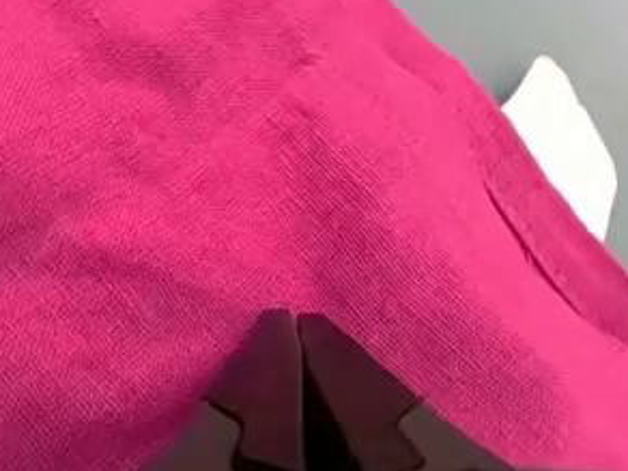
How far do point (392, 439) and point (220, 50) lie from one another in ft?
0.316

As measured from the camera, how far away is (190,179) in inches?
5.08

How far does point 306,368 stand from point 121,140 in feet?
0.208

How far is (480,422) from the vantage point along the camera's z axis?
123 mm

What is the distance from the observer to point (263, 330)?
9.7 centimetres

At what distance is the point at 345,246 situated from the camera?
0.132 metres

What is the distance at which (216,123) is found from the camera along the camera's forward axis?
13.5cm

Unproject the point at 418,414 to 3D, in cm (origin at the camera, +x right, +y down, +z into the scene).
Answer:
(1.0, 1.8, 7.4)

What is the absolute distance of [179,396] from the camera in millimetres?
114

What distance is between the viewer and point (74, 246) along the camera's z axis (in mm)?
115

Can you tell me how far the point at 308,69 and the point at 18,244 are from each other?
0.223 feet

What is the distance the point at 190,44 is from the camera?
0.454 ft

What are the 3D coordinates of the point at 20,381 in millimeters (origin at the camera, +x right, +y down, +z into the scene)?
(-46, 23, 103)

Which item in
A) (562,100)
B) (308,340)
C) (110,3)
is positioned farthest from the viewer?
(562,100)

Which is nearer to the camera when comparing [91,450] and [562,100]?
[91,450]

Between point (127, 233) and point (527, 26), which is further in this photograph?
point (527, 26)

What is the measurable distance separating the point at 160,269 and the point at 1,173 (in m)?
0.032

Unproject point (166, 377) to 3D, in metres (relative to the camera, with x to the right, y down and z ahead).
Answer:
(-0.025, 0.024, 0.114)

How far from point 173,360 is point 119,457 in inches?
0.70

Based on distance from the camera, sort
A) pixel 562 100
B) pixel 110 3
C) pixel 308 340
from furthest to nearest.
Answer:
1. pixel 562 100
2. pixel 110 3
3. pixel 308 340

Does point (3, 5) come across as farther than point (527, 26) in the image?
No

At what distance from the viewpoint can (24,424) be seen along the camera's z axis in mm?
103

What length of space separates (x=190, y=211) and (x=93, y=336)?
1.14 inches
